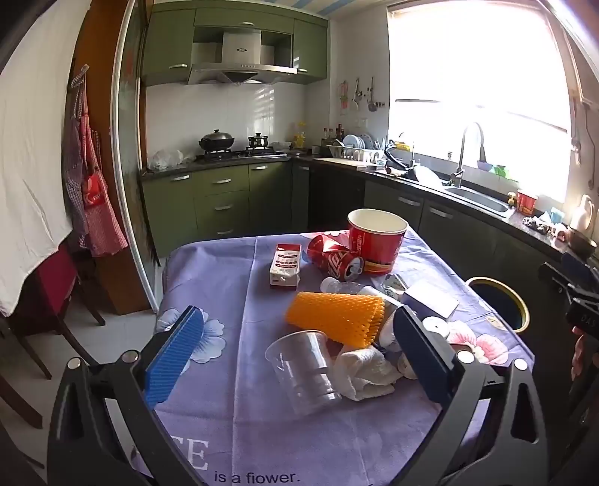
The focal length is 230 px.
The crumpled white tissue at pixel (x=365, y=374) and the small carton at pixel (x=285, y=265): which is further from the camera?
the small carton
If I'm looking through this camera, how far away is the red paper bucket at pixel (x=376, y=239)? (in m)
0.420 meters
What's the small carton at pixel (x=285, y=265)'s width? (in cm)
5.4 centimeters
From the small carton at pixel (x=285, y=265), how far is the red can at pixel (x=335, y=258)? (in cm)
9.5 centimeters
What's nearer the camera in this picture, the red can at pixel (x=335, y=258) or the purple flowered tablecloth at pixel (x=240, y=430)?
the purple flowered tablecloth
